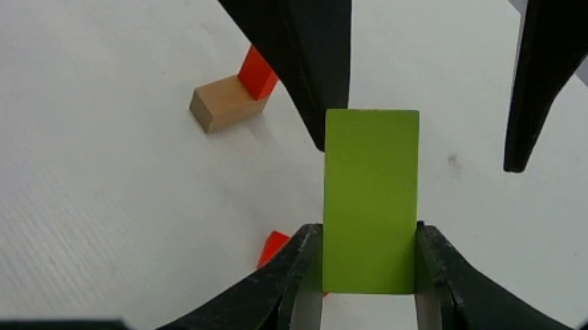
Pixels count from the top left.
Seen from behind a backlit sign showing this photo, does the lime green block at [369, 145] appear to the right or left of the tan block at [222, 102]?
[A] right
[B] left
B
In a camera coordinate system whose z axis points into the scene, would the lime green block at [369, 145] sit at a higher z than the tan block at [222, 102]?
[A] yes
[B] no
B
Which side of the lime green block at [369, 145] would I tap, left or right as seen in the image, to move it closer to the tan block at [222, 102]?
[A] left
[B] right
B
